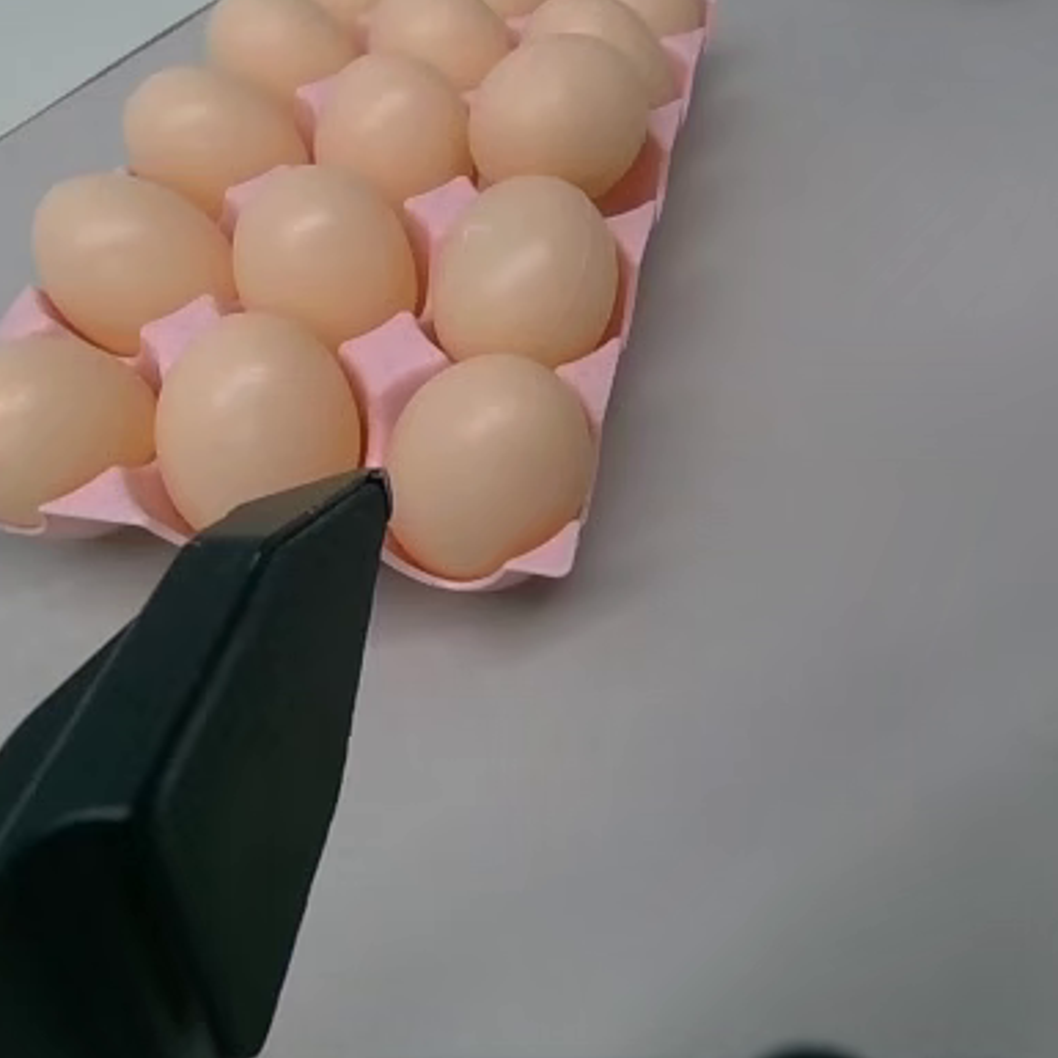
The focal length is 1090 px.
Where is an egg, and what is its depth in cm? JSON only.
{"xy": [490, 449], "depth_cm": 19.9}
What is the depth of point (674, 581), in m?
0.220
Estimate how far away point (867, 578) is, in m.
0.220
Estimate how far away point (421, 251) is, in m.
0.247
